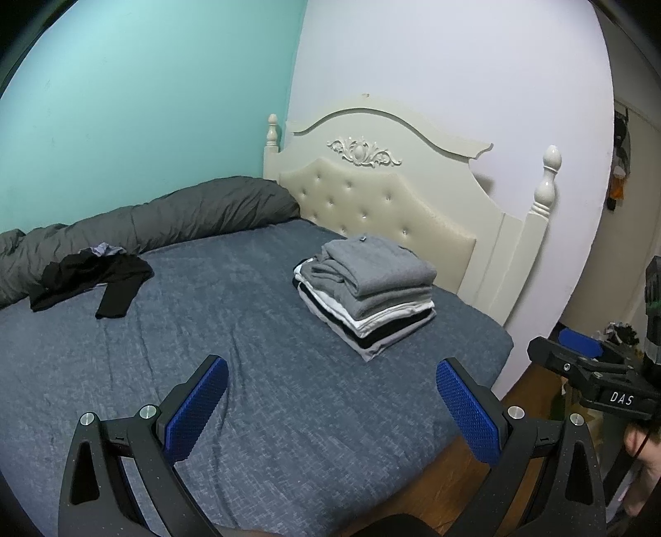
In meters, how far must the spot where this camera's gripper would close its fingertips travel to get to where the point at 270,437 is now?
0.353

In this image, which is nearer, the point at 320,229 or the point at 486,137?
the point at 486,137

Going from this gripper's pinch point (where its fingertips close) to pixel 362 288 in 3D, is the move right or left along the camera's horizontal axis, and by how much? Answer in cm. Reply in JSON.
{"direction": "right", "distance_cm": 5.8}

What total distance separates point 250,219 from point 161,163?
24.09 inches

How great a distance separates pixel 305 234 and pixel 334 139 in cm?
44.1

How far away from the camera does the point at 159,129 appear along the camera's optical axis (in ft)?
2.884

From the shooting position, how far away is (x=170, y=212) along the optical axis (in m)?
0.882

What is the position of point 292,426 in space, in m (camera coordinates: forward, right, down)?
(0.390, -0.071, 0.259)

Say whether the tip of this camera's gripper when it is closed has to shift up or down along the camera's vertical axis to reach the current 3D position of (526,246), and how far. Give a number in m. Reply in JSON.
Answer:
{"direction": "up", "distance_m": 0.127}

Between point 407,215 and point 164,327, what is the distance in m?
0.828

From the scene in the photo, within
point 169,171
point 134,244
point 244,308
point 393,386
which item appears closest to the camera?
point 393,386

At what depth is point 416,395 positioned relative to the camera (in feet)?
1.498

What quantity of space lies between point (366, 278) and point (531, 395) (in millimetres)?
857

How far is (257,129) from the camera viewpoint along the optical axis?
124.5 centimetres

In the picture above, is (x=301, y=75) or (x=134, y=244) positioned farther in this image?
(x=301, y=75)

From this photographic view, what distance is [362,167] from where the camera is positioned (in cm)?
91.1

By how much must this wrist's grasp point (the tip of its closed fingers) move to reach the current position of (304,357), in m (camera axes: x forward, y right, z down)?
(0.417, -0.062, 0.141)

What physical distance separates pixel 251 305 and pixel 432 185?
26.48 inches

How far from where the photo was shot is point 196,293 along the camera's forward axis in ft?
2.284

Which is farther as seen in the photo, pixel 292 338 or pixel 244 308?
pixel 244 308

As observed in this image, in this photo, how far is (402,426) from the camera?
397 millimetres

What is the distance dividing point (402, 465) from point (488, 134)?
0.918m

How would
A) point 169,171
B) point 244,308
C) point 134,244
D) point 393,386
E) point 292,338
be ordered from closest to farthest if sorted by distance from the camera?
point 393,386 < point 292,338 < point 244,308 < point 134,244 < point 169,171

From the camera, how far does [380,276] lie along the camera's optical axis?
0.505 metres

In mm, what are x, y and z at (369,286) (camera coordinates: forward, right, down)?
(494, 72, 14)

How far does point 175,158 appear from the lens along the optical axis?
102.4 cm

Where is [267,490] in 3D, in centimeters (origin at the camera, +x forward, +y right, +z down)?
(27.6, -9.9, 32.1)
